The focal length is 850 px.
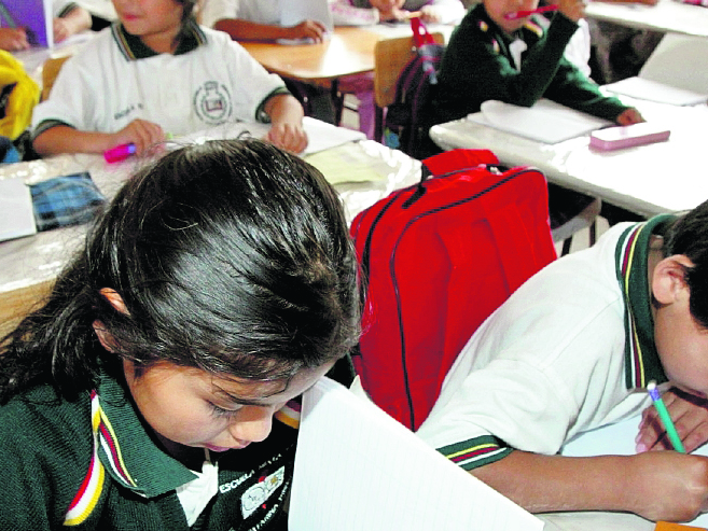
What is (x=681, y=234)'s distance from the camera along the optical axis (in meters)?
0.95

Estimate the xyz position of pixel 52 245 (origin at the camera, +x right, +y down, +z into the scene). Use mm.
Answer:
(-526, -34, 1468)

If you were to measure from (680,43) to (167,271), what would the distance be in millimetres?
2367

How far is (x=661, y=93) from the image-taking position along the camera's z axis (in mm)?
2503

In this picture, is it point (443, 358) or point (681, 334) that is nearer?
point (681, 334)

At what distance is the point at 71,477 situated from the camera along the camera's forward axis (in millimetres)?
710

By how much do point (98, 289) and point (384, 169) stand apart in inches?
46.3

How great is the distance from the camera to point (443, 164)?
1378 mm

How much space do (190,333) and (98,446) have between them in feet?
0.58

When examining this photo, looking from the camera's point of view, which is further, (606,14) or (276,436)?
(606,14)

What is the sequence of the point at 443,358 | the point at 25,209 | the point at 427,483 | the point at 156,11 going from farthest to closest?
the point at 156,11, the point at 25,209, the point at 443,358, the point at 427,483

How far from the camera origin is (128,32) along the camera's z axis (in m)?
2.12

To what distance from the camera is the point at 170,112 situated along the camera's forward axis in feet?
7.15

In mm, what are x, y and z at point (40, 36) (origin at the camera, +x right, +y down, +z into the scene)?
(-1144, -831, 3107)

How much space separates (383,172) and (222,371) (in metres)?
1.20

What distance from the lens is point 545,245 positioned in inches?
53.1

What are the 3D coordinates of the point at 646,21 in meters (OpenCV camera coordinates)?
(1.20, -1.00, 3.62)

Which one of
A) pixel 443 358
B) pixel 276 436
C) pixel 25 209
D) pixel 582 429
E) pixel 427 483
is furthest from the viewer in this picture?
pixel 25 209

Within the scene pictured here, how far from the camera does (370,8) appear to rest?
372 cm

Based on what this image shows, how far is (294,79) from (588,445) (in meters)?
2.11

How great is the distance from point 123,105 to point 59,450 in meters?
1.58

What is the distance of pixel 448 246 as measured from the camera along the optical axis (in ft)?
3.92

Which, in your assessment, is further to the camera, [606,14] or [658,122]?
[606,14]
